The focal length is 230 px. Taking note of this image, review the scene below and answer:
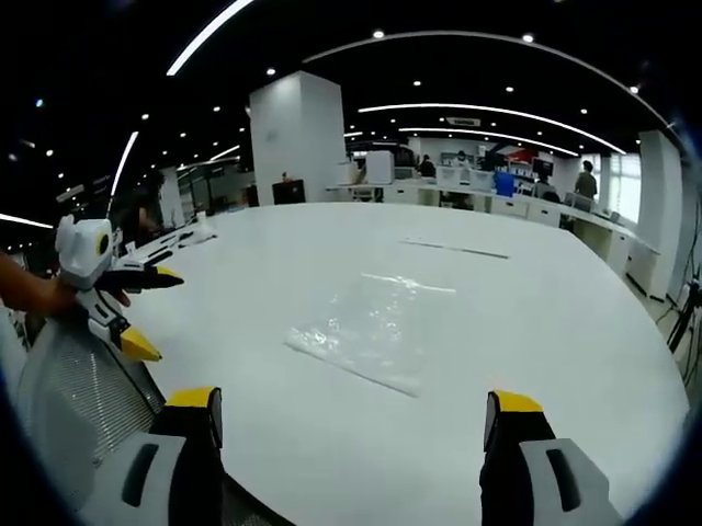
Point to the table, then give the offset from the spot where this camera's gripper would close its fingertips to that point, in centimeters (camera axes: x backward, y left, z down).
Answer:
(548,318), offset (-13.0, -29.3, 0.4)

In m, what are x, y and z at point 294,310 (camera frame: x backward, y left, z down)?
(-0.338, 0.086, 0.046)

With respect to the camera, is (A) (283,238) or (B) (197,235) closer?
(A) (283,238)

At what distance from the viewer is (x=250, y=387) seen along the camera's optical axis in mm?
208

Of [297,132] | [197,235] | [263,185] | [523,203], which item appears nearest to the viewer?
[197,235]

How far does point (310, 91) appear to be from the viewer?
7.046 feet

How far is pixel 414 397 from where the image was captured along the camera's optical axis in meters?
0.191

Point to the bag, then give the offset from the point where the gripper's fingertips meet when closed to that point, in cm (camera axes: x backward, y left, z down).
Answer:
[368, 329], offset (-16.2, -0.9, 0.7)

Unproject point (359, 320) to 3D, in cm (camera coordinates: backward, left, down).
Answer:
(-30.7, -1.0, 5.4)

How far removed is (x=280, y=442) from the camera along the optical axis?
15.4 centimetres

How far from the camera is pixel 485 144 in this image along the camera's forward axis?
4.893 meters

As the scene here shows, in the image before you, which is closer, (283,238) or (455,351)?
(455,351)

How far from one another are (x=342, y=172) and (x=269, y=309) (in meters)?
2.598

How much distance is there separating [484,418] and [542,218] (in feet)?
8.417

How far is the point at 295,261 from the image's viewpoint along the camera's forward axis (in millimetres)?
518

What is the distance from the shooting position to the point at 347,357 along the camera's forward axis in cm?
24.6

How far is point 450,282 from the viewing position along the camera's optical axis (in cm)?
38.3

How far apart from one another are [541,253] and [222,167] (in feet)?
21.007

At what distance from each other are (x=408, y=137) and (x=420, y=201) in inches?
167.14

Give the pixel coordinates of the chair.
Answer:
(77, 395)
